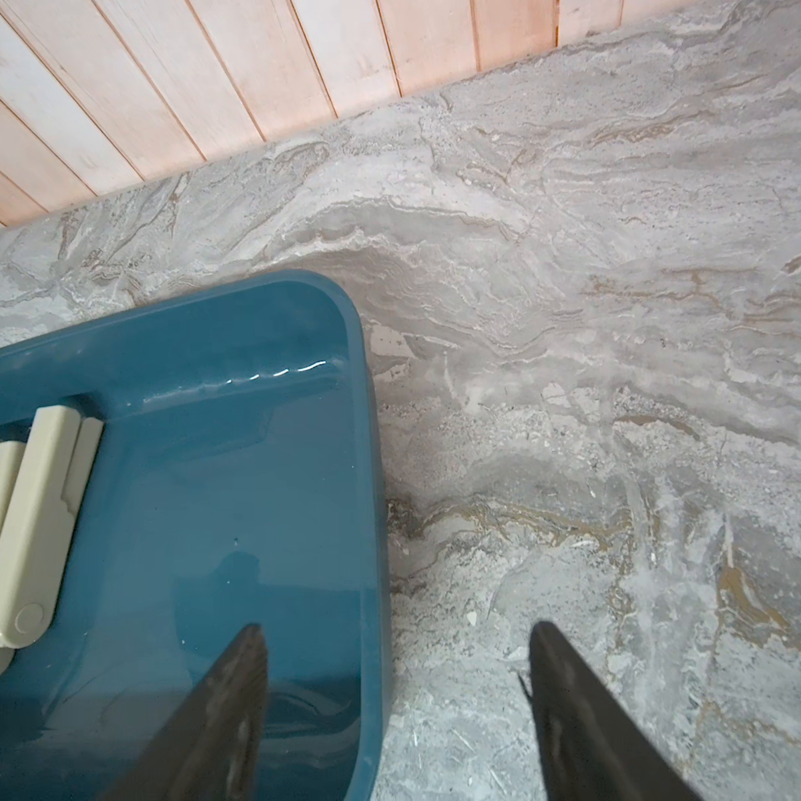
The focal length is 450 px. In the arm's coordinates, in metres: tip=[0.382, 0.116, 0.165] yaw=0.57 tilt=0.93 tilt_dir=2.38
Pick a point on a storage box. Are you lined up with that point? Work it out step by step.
Storage box: pixel (229, 428)
Spot straight below the gripper: (491, 631)
Error right in the image ≈ -0.167 m
Error up in the image ≈ 0.113 m
Image right, in the arm's axes = (cos(yaw), sin(yaw)) = (cos(0.57), sin(0.57)) = (0.842, 0.540)
Image up, in the arm's axes = (-sin(yaw), cos(yaw)) = (-0.540, 0.842)
Move = error right × image right + error up × image up = -0.167 × (0.842, 0.540) + 0.113 × (-0.540, 0.842) = (-0.202, 0.005) m
Goal = tip + move = (0.382, 0.116) + (-0.202, 0.005) = (0.180, 0.121) m
Distance to move = √((-0.202)² + 0.005²) = 0.202 m
Lined up (within 0.02 m)? 0.202 ≥ 0.02, so no
